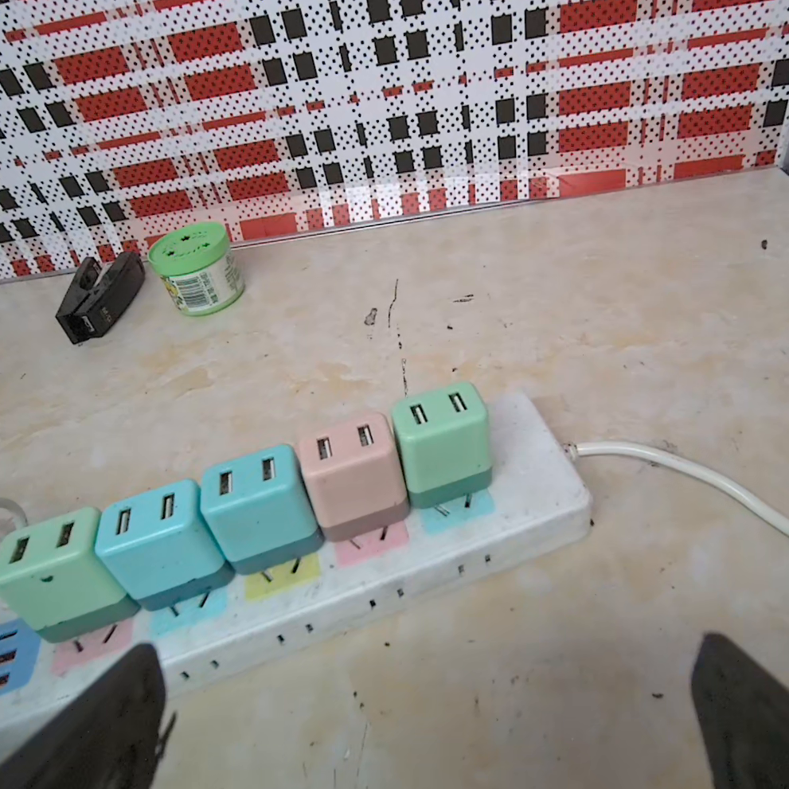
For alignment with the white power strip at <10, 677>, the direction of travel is left.
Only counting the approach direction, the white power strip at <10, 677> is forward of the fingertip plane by 9cm.
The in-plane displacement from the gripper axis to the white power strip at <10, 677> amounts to 17cm to the left and 12cm down.
